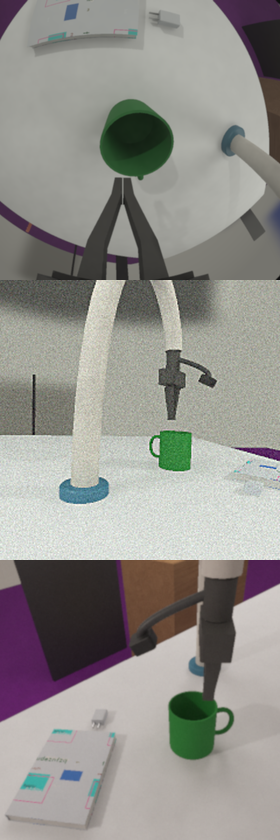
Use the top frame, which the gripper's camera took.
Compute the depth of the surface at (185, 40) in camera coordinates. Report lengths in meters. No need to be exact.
Somewhere near 0.18 m.
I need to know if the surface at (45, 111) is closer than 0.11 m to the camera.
Nope
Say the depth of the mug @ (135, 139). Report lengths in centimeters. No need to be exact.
That's 25 cm.
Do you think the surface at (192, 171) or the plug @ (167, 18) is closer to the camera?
the plug @ (167, 18)
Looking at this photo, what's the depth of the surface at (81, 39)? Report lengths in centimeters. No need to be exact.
It's about 16 cm away.
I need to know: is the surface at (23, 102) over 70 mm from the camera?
Yep
